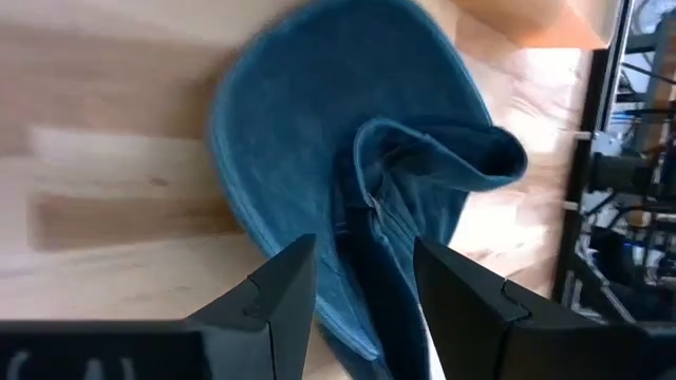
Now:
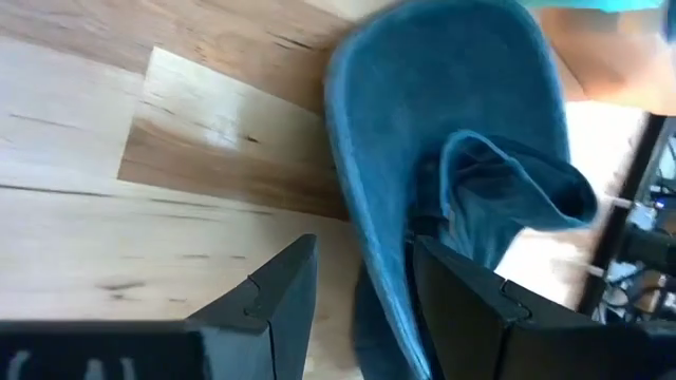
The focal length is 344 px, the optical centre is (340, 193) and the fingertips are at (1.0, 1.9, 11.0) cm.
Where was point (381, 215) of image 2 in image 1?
[304, 219]
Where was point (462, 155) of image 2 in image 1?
[383, 141]
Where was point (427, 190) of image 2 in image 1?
[348, 184]
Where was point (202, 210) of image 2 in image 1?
[128, 258]
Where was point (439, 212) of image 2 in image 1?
[363, 202]
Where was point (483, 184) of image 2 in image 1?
[411, 162]
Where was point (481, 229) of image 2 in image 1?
[428, 201]
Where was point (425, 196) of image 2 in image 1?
[348, 190]
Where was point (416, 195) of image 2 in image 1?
[340, 191]
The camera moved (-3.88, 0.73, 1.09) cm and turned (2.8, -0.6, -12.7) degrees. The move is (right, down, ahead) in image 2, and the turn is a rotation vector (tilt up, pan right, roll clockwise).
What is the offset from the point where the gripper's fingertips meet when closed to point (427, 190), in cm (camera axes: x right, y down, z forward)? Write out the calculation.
Same point in image 1: (348, 184)
Lens distortion: small
With the camera's turn undone = (348, 184) rotated by (-2.8, 0.6, 12.7) degrees = (352, 203)
Parallax in x = 352 - 427 = -75 px
Pixels from centre = 352 - 340 = 12 px
Depth = (focal length × move right - pixels from centre × move ahead) / parallax = (344 × (-3.88) - 12 × 1.09) / (-75) = (-1334.72 - 13.08) / (-75) = -1347.8 / (-75) = 18.0 cm
Right of the camera = (x - centre x) × depth / focal length = (427 - 340) × 18.0 / 344 = 4.6 cm
Down from the camera = (y - centre y) × depth / focal length = (190 - 193) × 18.0 / 344 = -0.2 cm
Offset = (right, down, depth) - fingertips = (4.6, -0.2, 18.0) - (1.0, 1.9, 11.0) = (3.6, -2.1, 7.0) cm
Between the fingers? no
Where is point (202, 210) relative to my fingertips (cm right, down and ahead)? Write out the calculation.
Same point in image 1: (128, 258)
Lens distortion: small
With the camera's turn undone = (128, 258) rotated by (-2.8, 0.6, 12.7) degrees = (121, 227)
Parallax in x = 121 - 202 = -81 px
Pixels from centre = 121 - 340 = -219 px
Depth = (focal length × move right - pixels from centre × move ahead) / parallax = (344 × (-3.88) - (-219) × 1.09) / (-81) = (-1334.72 - (-238.71)) / (-81) = -1096.01 / (-81) = 13.5 cm
Right of the camera = (x - centre x) × depth / focal length = (202 - 340) × 13.5 / 344 = -5.4 cm
Down from the camera = (y - centre y) × depth / focal length = (210 - 193) × 13.5 / 344 = 0.7 cm
Offset = (right, down, depth) - fingertips = (-5.4, 0.7, 13.5) - (1.0, 1.9, 11.0) = (-6.4, -1.2, 2.5) cm
Between the fingers? no
